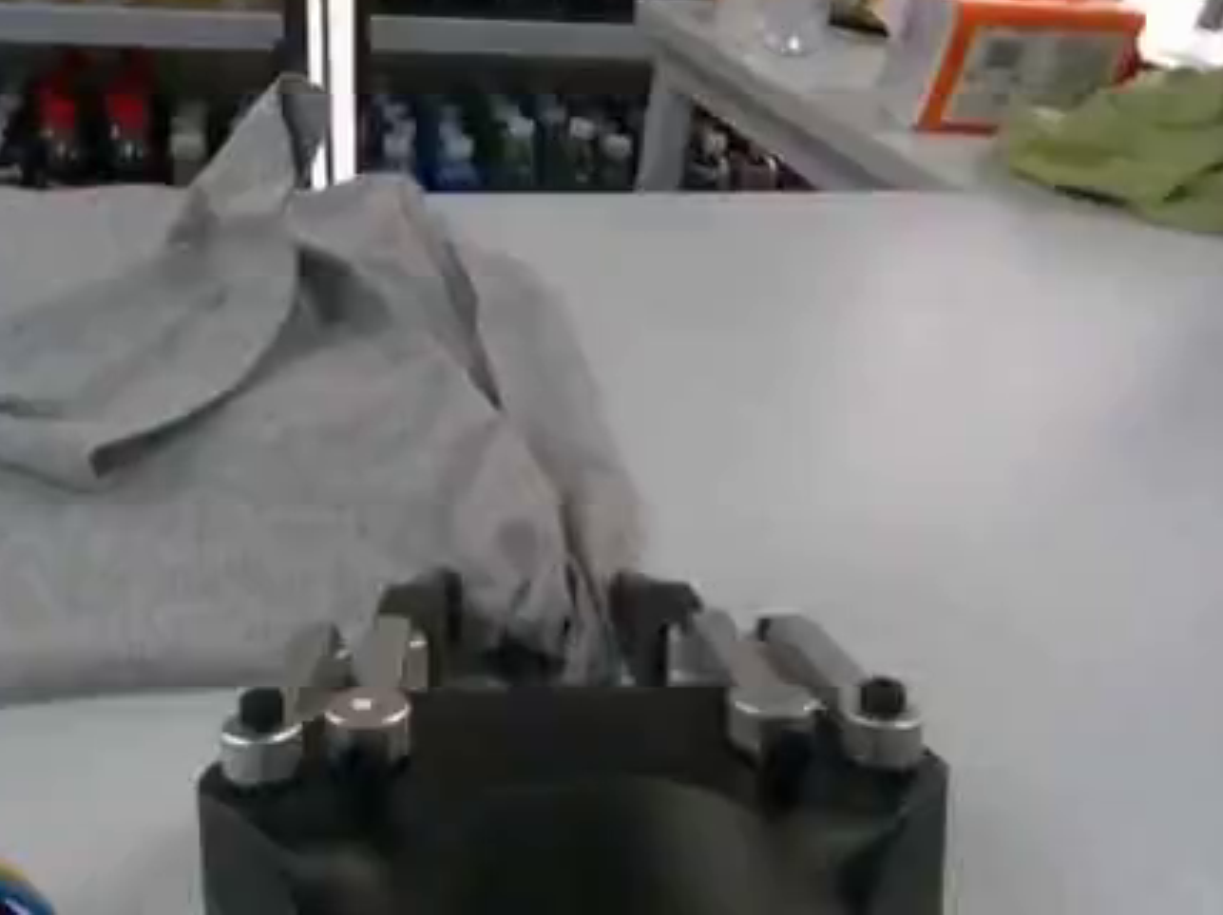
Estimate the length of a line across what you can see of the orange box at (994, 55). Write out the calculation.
Physical size ≈ 16.7 cm
Opposite edges: (888, 55), (1136, 55)
Size in the image = 1136 − 888 = 248 px
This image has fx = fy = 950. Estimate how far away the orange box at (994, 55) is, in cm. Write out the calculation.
Distance = focal length × physical size / size in the image = 950 × 16.7 / 248 = 64.0 cm
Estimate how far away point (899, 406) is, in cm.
33.4
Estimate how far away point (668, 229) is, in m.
0.45
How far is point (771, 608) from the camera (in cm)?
24.2
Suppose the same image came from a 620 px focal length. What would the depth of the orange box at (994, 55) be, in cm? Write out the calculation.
Distance = focal length × physical size / size in the image = 620 × 16.7 / 248 = 41.8 cm
